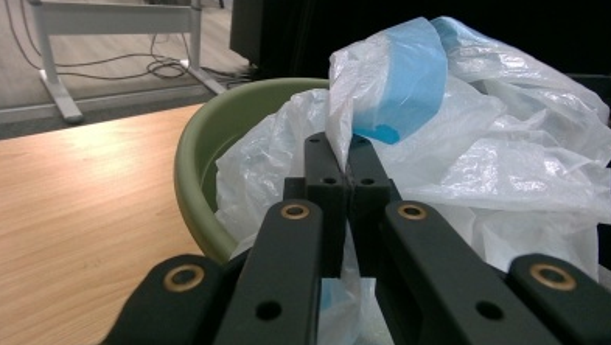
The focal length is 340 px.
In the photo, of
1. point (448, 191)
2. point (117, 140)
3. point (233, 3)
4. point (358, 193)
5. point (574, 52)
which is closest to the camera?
point (358, 193)

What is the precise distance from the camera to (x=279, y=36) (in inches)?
73.27

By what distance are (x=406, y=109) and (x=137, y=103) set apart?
73.73 inches

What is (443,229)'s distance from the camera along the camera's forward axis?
0.222 feet

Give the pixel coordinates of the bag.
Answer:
(488, 140)

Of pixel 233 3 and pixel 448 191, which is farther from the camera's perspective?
pixel 233 3

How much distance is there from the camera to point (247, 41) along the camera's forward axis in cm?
204.3

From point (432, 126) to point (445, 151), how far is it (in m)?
0.013

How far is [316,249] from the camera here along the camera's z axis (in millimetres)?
64

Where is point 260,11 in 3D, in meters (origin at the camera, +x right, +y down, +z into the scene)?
(-0.239, -0.861, 1.797)

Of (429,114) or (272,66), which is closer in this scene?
(429,114)

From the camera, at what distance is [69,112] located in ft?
4.858

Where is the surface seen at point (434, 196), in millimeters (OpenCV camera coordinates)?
(47, 9, 121)

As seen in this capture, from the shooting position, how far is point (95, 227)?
351 mm

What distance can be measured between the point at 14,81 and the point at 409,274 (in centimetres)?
215.9

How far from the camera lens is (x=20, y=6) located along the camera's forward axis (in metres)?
2.315

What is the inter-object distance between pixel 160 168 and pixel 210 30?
110.23 inches

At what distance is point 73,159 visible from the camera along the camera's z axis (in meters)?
0.423
